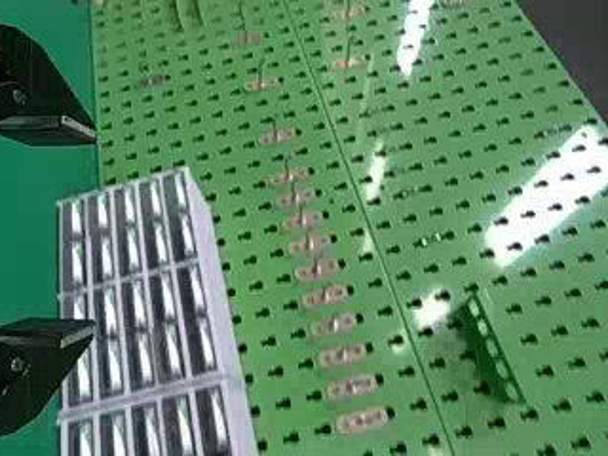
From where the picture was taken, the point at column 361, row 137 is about 83.6 centimeters away.
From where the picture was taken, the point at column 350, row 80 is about 90.5 centimeters away.
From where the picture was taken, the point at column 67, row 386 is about 51.1 centimeters away.
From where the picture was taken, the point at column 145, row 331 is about 53.4 centimeters away.
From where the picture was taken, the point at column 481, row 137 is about 82.4 centimeters away.
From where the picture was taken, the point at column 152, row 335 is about 53.4 centimeters away.
